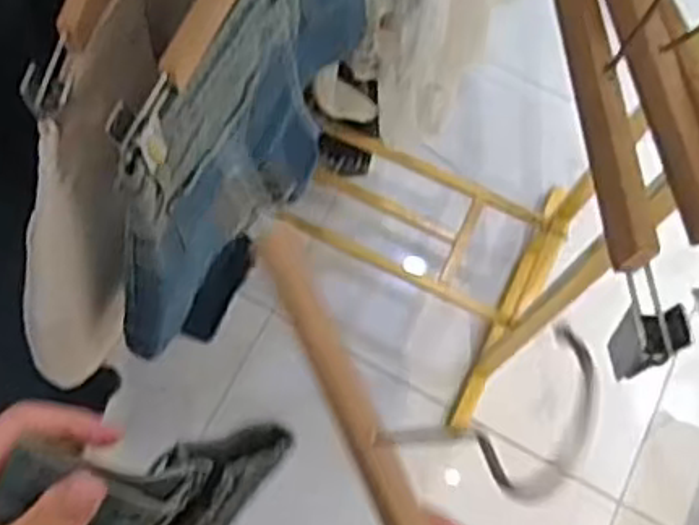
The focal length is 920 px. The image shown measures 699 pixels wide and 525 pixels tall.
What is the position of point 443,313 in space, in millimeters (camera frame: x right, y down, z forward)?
(144, 78, 1483)

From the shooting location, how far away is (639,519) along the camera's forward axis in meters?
1.43

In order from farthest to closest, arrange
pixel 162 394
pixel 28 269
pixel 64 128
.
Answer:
pixel 162 394, pixel 28 269, pixel 64 128

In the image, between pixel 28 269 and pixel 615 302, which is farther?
pixel 615 302

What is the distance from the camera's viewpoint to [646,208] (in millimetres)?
458

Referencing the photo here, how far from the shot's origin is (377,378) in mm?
1503

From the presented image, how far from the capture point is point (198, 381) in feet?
4.76

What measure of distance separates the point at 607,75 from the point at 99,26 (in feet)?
0.95

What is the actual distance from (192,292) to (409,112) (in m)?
0.50

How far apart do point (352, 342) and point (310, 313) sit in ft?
3.59

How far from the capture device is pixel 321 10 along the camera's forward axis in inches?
30.41

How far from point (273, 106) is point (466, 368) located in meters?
0.82

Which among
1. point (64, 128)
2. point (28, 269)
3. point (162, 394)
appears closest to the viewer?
point (64, 128)

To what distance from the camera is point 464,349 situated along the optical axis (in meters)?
1.47

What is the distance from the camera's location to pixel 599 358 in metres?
1.48

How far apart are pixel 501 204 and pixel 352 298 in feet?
0.92

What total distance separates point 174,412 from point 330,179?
44.1 cm

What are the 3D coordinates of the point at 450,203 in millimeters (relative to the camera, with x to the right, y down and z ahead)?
(160, -99, 1521)

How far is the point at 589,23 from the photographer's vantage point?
0.49 meters

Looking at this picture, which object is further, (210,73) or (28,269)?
(28,269)

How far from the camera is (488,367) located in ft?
4.61

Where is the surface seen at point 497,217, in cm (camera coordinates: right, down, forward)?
(23.2, -7.4, 150.6)
